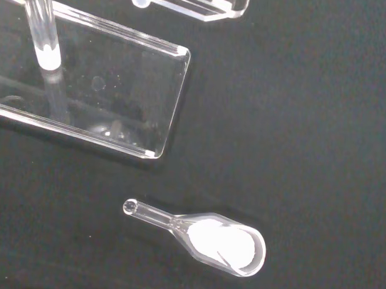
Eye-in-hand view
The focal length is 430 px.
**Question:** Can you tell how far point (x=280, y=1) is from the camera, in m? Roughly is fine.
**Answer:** 0.39

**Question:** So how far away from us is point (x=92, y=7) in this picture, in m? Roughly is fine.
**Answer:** 0.35

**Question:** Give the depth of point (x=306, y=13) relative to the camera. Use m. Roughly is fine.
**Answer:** 0.39

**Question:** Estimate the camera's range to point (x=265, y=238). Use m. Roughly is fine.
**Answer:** 0.33

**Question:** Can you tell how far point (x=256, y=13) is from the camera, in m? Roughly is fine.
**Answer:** 0.38

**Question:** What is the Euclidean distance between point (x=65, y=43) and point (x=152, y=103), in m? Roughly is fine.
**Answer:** 0.08

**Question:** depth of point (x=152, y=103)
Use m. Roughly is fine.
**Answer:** 0.34

